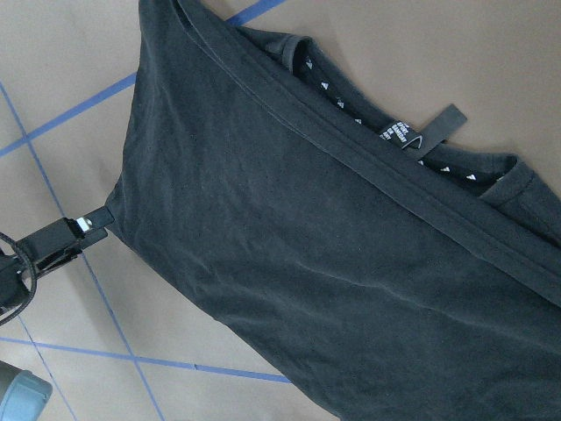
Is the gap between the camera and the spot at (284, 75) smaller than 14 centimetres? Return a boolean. false
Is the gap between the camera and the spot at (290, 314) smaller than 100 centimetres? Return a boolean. true
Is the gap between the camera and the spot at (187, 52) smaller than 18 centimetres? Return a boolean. false
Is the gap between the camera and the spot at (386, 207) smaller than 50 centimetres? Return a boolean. true
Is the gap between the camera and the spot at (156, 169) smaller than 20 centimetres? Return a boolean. false
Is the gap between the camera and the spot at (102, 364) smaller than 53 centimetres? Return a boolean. false
